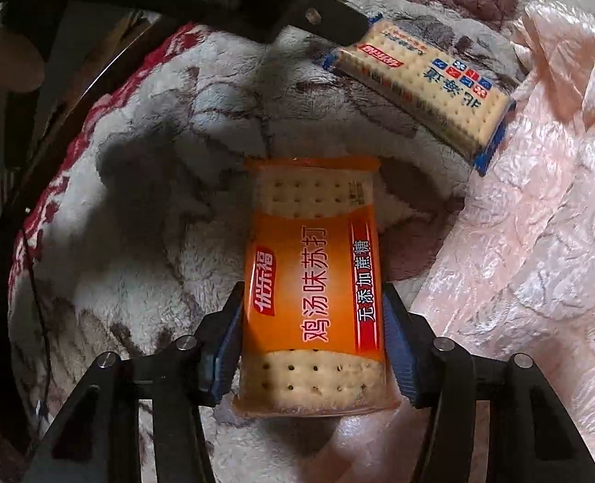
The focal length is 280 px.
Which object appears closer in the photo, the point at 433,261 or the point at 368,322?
the point at 368,322

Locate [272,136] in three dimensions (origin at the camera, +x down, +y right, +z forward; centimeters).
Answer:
(-6.0, -1.5, 15.3)

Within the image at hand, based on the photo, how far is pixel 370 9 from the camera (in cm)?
16.6

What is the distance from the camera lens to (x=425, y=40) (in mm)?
150

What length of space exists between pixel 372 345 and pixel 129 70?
33.1 centimetres

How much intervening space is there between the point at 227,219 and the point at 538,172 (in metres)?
0.17

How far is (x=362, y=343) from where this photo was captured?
9.8 centimetres

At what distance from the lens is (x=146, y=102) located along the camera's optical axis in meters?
0.18

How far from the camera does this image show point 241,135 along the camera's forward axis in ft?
0.51

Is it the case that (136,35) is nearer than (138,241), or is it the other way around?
(138,241)

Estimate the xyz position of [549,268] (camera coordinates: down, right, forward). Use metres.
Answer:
(0.011, 0.083, 0.066)

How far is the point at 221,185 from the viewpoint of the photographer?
0.15m

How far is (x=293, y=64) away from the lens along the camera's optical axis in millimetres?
164

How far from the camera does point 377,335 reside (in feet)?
0.33

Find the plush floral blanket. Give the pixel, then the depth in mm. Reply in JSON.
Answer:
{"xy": [142, 208], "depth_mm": 154}

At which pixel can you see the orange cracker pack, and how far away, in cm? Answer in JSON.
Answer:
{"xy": [312, 290], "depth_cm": 10.5}

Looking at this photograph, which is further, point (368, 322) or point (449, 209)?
point (449, 209)

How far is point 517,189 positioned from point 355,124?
3.82 inches

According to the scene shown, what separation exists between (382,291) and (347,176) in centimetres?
5.3
